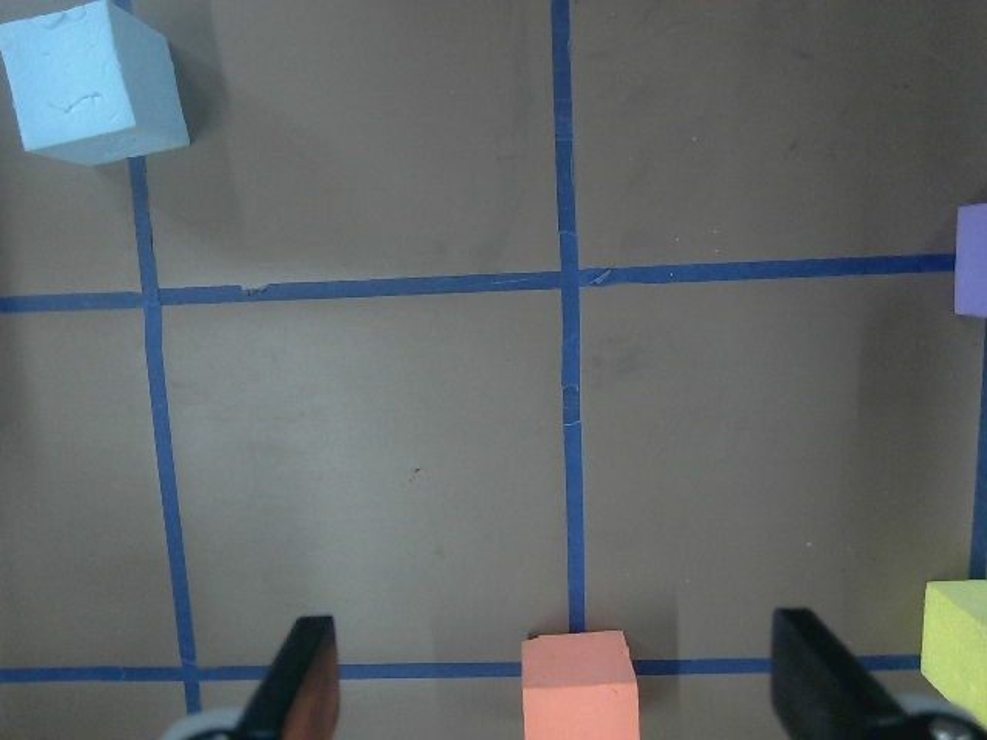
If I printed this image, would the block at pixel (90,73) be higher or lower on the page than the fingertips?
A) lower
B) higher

B) higher

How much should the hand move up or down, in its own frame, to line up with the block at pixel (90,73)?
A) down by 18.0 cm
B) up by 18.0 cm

B) up by 18.0 cm

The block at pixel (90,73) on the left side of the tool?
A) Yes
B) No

A) Yes

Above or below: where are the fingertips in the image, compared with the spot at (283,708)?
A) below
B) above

B) above

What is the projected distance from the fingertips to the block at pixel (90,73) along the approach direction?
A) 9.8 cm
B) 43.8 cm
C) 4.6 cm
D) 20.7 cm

D) 20.7 cm

